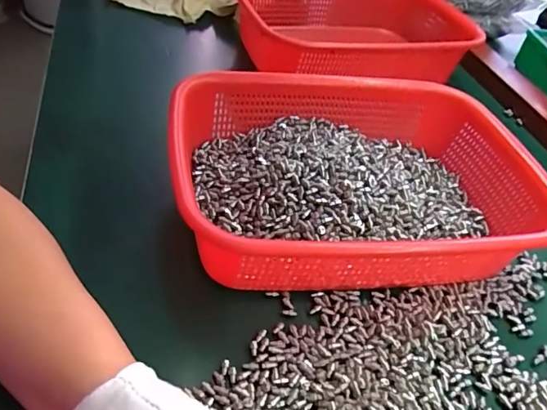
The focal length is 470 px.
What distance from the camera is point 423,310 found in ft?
1.126

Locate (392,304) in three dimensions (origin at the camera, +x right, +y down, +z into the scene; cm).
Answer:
(8.6, 7.2, 34.5)

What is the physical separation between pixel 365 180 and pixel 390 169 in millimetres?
46

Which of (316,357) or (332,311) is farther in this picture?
(332,311)

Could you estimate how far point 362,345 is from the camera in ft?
1.041

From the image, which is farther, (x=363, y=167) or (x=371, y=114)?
(x=371, y=114)

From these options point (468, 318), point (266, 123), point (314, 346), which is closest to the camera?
point (314, 346)

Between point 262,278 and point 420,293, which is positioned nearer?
point 262,278

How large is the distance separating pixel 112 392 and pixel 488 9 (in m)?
0.761

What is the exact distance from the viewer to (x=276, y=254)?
0.899 feet

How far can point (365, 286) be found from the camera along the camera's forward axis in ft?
1.128

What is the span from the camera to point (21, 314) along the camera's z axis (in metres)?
0.221

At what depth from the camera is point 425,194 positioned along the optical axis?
428 mm

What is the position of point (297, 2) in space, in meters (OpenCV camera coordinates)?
(0.033, -0.287, 0.663)

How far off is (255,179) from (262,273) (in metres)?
0.096

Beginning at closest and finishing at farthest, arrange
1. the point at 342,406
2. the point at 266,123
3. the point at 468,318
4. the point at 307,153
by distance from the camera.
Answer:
the point at 342,406, the point at 468,318, the point at 307,153, the point at 266,123

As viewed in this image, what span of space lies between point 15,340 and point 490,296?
1.080 feet

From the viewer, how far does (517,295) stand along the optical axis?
0.376 m

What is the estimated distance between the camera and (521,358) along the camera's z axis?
0.332 m

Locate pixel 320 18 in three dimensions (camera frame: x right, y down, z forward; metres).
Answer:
(0.068, -0.274, 0.687)

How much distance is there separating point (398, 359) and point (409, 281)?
0.206ft

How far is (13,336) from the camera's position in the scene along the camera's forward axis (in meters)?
0.225

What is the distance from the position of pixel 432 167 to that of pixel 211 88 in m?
0.227
